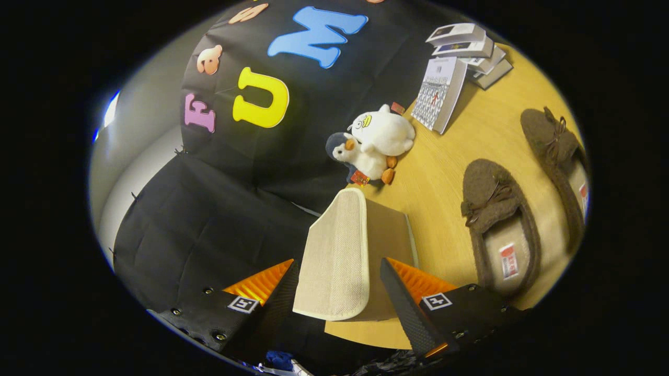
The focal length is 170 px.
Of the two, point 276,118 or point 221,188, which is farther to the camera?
point 221,188

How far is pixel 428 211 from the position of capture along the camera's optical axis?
320mm

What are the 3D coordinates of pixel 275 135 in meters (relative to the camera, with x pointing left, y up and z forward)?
(0.306, 0.325, 0.737)

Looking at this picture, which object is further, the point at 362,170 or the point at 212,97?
the point at 212,97

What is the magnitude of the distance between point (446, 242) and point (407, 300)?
22.8 cm

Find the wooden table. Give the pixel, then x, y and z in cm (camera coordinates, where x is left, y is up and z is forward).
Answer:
[439, 177], at (-21.3, 4.1, 32.0)

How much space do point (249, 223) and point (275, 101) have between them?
2.391ft

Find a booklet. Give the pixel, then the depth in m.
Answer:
(439, 94), 0.289 m

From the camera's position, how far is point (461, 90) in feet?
0.895

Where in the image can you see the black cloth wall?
(209, 219)

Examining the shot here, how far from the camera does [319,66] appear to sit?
45.3 centimetres

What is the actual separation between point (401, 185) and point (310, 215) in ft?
2.455

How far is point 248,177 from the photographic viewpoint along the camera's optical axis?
995 millimetres

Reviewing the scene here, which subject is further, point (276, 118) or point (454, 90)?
point (276, 118)

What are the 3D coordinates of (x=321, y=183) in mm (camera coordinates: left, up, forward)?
(100, 71, 950)

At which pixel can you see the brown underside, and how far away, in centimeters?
[390, 235], 28.7 centimeters

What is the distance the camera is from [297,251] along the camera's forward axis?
0.892 m

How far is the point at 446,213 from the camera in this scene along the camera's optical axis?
10.78 inches

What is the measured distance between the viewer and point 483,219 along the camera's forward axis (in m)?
0.149

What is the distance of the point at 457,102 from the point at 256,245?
106.3cm

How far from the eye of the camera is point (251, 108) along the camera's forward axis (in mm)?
626
